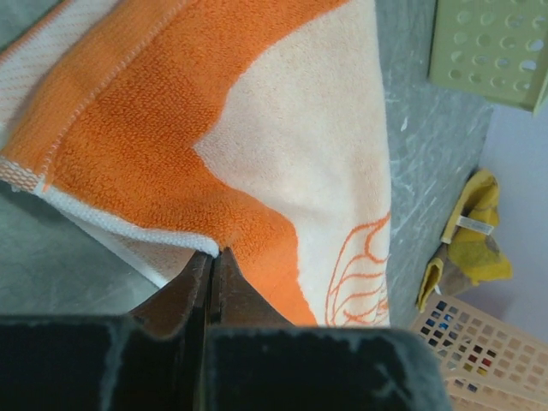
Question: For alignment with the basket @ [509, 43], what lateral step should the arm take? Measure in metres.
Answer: 0.200 metres right

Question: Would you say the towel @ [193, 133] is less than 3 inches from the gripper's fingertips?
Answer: Yes

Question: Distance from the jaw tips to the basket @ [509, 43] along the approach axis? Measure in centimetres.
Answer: 17.4 centimetres

